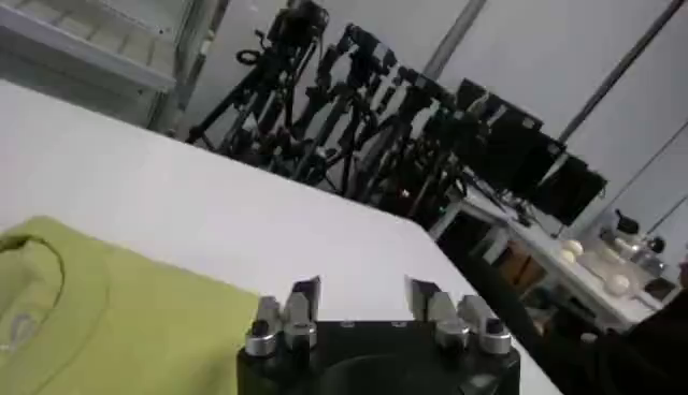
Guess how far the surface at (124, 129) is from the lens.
approximately 0.42 m
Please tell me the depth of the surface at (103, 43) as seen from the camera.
approximately 0.79 m
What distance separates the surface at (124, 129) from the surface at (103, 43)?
approximately 0.53 m
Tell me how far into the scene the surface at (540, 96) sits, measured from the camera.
approximately 2.15 m
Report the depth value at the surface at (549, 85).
approximately 2.13 m
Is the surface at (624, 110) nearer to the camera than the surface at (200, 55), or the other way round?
the surface at (200, 55)
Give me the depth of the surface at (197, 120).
approximately 1.38 m
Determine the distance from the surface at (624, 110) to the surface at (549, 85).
approximately 0.68 m
